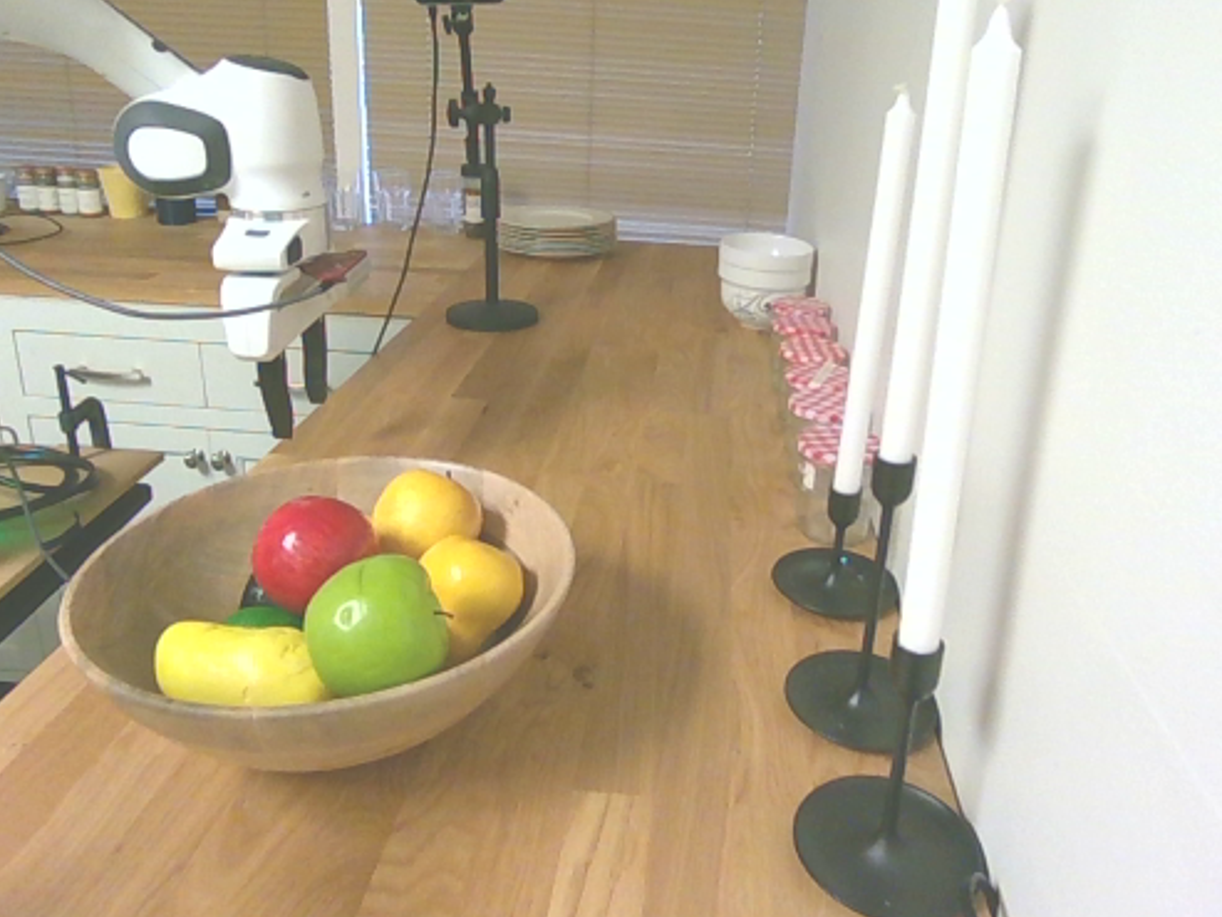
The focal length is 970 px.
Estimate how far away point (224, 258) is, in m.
0.84
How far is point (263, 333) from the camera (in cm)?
85.1
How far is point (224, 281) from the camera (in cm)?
84.8
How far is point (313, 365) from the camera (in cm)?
101.0
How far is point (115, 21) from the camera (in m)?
0.92
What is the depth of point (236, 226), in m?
0.88
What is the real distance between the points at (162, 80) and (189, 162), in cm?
16.1
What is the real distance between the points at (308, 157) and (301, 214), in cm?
5.2
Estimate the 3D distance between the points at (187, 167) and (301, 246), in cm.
11.4
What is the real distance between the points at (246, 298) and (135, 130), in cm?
17.3
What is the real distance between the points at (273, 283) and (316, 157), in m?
0.12
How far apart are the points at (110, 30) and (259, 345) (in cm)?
34.9
